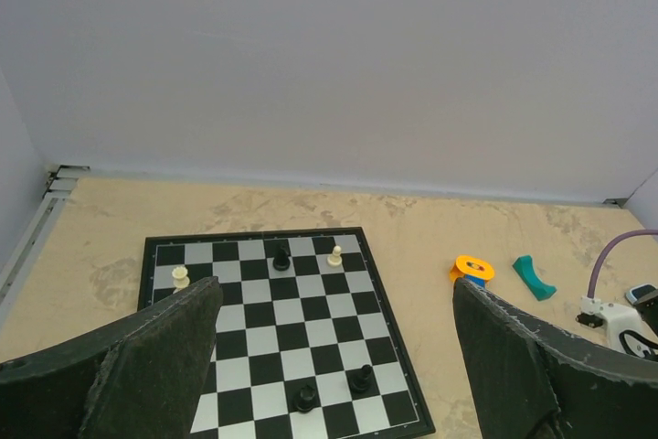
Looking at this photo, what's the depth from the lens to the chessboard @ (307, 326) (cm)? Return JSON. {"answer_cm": 49.1}
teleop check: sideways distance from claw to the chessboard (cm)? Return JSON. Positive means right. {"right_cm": -5.5}
